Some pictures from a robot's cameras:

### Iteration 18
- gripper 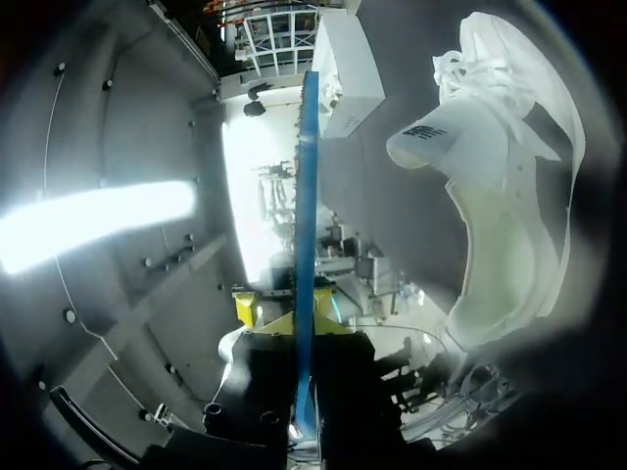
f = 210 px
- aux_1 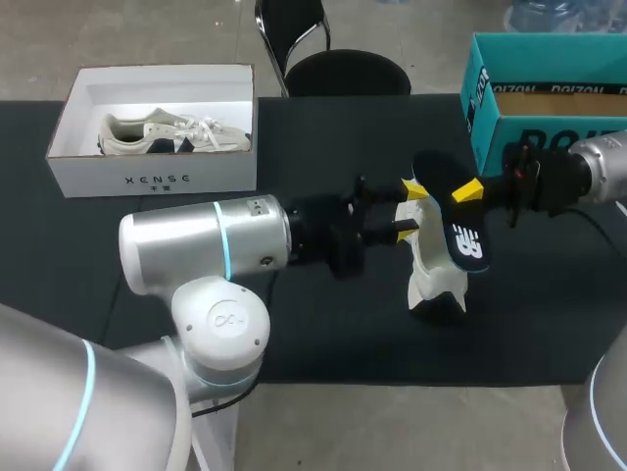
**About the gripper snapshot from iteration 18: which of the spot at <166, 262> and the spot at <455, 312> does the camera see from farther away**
the spot at <166, 262>

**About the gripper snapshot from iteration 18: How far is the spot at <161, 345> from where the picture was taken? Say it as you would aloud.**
one hundred ninety-one centimetres


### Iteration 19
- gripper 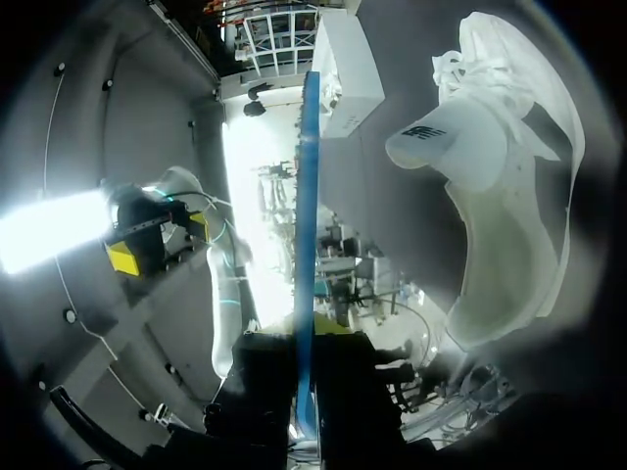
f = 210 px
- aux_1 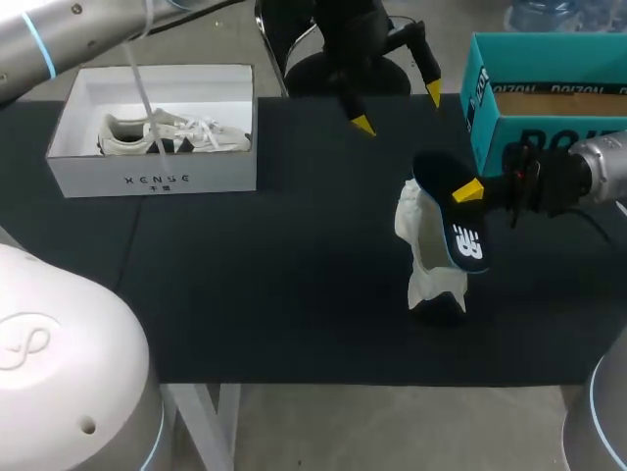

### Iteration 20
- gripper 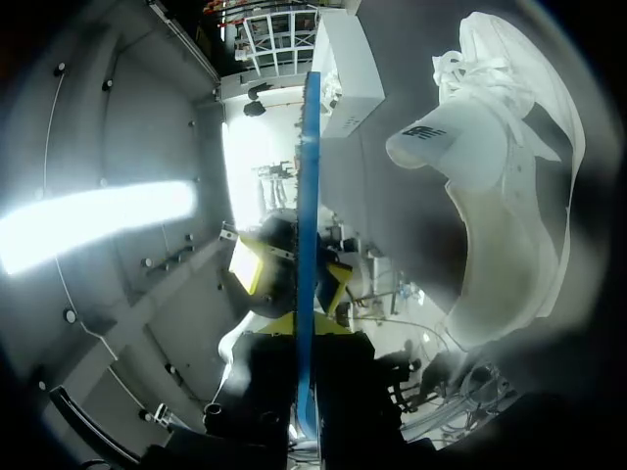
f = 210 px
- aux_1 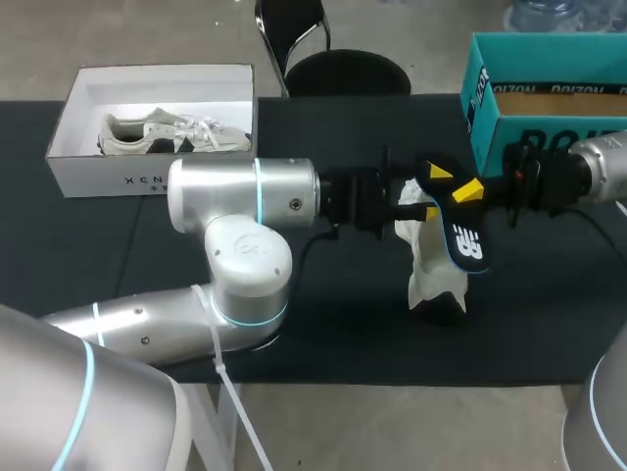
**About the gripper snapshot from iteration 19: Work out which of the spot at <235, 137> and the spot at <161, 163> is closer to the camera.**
the spot at <161, 163>

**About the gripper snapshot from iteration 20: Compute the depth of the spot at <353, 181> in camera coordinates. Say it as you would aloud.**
seventy-four centimetres

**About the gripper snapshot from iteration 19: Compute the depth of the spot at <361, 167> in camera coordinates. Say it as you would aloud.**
sixty-four centimetres

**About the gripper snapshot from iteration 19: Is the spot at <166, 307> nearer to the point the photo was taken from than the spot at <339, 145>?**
no

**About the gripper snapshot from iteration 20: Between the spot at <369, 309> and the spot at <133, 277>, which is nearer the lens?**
the spot at <133, 277>

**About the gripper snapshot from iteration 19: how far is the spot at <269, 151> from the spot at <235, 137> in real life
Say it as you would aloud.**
ninety-one centimetres

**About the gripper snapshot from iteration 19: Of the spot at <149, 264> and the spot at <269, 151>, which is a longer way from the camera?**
the spot at <269, 151>

